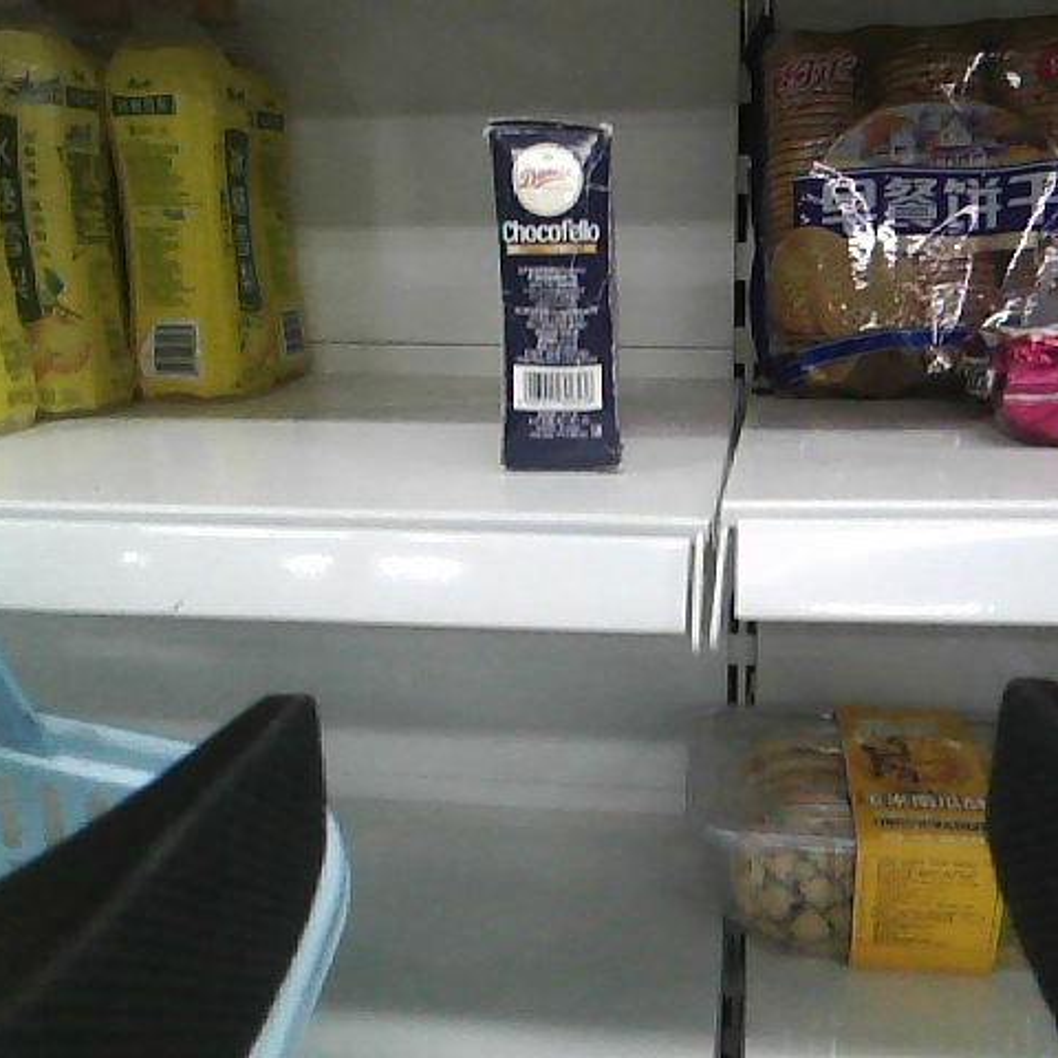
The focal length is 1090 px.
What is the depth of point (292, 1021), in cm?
32.9
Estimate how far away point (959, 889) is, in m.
0.543
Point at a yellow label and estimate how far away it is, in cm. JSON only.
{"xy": [929, 909], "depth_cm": 55.1}
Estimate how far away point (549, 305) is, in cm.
37.3
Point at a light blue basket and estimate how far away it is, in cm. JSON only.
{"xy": [36, 772], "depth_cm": 38.8}
